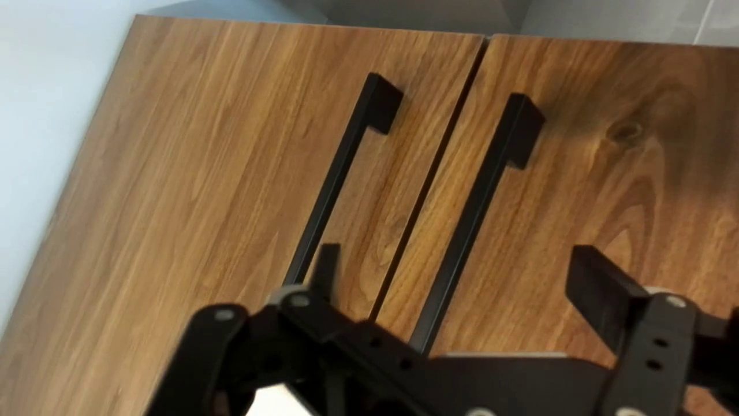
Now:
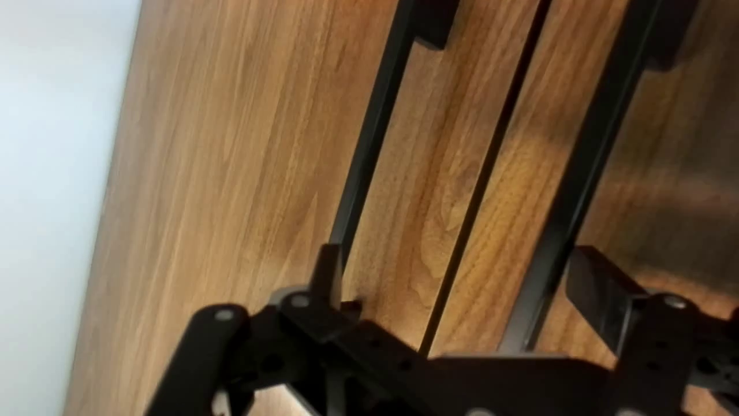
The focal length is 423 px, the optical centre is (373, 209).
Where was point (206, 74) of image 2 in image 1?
[182, 122]
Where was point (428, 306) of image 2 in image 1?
hidden
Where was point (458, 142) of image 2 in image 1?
[392, 201]
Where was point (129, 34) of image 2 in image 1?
[103, 75]
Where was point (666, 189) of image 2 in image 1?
[519, 242]
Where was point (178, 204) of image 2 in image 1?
[138, 234]
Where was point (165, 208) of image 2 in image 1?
[123, 237]
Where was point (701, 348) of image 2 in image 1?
on the gripper
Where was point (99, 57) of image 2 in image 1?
[69, 92]
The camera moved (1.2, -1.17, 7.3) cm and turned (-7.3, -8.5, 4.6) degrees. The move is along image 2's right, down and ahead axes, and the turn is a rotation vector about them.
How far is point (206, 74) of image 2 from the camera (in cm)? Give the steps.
Match in image 1: (182, 122)
Lens distortion: small
Corrected for the turn = (182, 122) rotated by (7.3, 8.5, -4.6) degrees = (240, 84)
Disparity in x = 240 - 206 = 34 px
Pixels from centre = 240 - 373 = -133 px
Depth = (focal length * move right - pixels from centre * move ahead) / disparity = (423 * 1.2 - (-133) * 7.3) / 34 = (507.6 - (-970.9)) / 34 = 1478.5 / 34 = 43.5 cm
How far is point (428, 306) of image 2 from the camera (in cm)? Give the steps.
Match in image 1: hidden, so can't triangulate
Depth: about 22.2 cm
